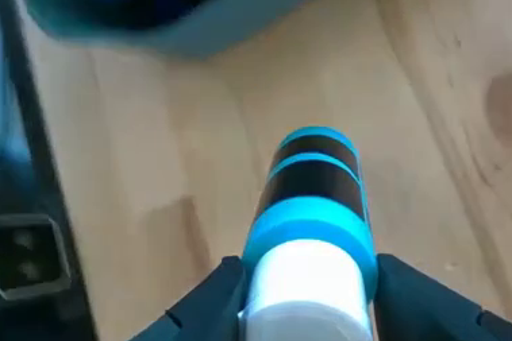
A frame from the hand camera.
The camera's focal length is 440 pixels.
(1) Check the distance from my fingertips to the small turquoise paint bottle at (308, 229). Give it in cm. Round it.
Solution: 2cm
